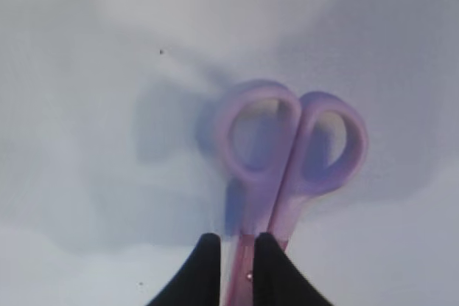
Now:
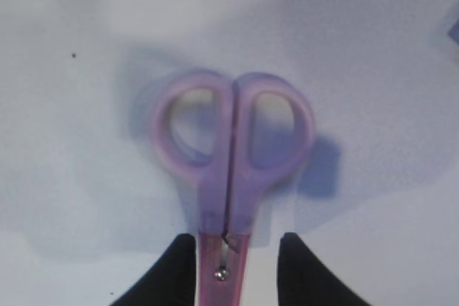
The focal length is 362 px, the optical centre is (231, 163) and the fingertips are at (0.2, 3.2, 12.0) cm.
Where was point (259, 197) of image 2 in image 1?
[304, 207]
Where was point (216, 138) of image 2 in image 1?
[277, 147]
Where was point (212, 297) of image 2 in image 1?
[241, 298]
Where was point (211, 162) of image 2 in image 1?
[267, 168]
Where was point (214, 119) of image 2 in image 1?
[278, 130]
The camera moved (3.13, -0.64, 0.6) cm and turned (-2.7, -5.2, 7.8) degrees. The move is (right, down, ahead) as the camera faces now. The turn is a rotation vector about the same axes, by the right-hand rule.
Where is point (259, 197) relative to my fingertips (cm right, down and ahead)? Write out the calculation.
Same point in image 1: (304, 207)
Lens distortion: small
Without the rotation = (304, 207) rotated by (2.7, 5.2, -7.8) degrees = (343, 178)
Parallax in x = 343 - 259 = 84 px
Pixels from centre = 343 - 231 = 112 px
Depth = (focal length * move right - pixels from centre * move ahead) / parallax = (362 * 3.13 - 112 * 0.6) / 84 = (1133.06 - 67.2) / 84 = 1065.86 / 84 = 12.7 cm
Right of the camera = (x - centre x) * depth / focal length = (259 - 231) * 12.7 / 362 = 1.0 cm
Down from the camera = (y - centre y) * depth / focal length = (197 - 163) * 12.7 / 362 = 1.2 cm
From the fingertips = (right, down, depth) - fingertips = (1.0, 1.2, 12.7) - (0.2, 3.2, 12.0) = (0.8, -2.0, 0.7) cm
Between the fingers? maybe
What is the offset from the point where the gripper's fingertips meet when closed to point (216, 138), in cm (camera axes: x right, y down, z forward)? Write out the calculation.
Same point in image 1: (277, 147)
Lens distortion: small
Without the rotation = (277, 147) rotated by (2.7, 5.2, -7.8) degrees = (307, 121)
Parallax in x = 307 - 216 = 91 px
Pixels from centre = 307 - 231 = 76 px
Depth = (focal length * move right - pixels from centre * move ahead) / parallax = (362 * 3.13 - 76 * 0.6) / 91 = (1133.06 - 45.6) / 91 = 1087.46 / 91 = 12.0 cm
Right of the camera = (x - centre x) * depth / focal length = (216 - 231) * 12.0 / 362 = -0.5 cm
Down from the camera = (y - centre y) * depth / focal length = (138 - 163) * 12.0 / 362 = -0.8 cm
From the fingertips = (right, down, depth) - fingertips = (-0.5, -0.8, 12.0) - (0.2, 3.2, 12.0) = (-0.7, -4.0, 0.0) cm
Between the fingers? no
